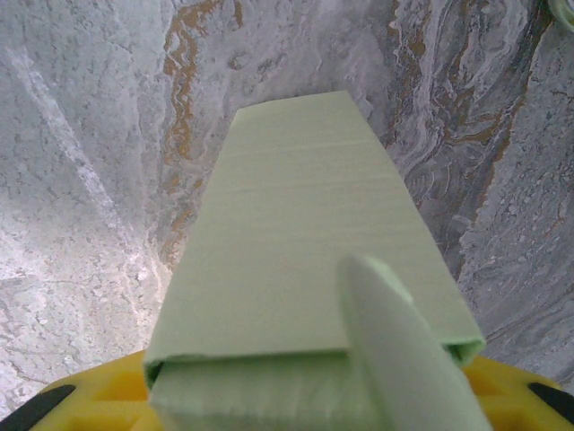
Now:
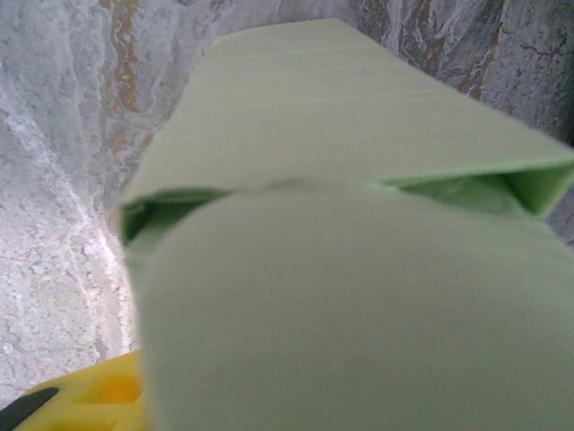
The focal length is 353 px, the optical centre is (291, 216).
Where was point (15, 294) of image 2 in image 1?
[77, 313]
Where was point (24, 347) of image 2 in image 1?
[82, 359]
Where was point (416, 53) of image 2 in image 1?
[447, 102]
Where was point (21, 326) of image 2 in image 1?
[80, 340]
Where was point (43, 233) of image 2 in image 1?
[104, 261]
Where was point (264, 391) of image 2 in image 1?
out of view
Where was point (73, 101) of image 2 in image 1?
[136, 151]
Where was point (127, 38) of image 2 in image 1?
[185, 98]
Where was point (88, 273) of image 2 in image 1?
[140, 296]
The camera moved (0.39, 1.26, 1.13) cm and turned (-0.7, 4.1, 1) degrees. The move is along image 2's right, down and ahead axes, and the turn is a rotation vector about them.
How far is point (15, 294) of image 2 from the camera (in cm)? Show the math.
Same point in image 1: (77, 313)
Lens distortion: small
Corrected for the turn = (77, 313) rotated by (0.7, -4.1, -1) degrees = (43, 317)
Disparity in x = 43 - 15 = 28 px
Pixels from centre = 43 - 291 = -248 px
Depth = (focal length * move right - pixels from centre * move ahead) / disparity = (353 * 0.39 - (-248) * 1.13) / 28 = (137.67 - (-280.24)) / 28 = 417.91 / 28 = 14.9 cm
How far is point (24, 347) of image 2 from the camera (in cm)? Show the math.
Same point in image 1: (82, 359)
Lens distortion: small
Corrected for the turn = (82, 359) rotated by (0.7, -4.1, -1) degrees = (50, 365)
Disparity in x = 50 - 24 = 26 px
Pixels from centre = 50 - 291 = -241 px
Depth = (focal length * move right - pixels from centre * move ahead) / disparity = (353 * 0.39 - (-241) * 1.13) / 26 = (137.67 - (-272.33)) / 26 = 410 / 26 = 15.8 cm
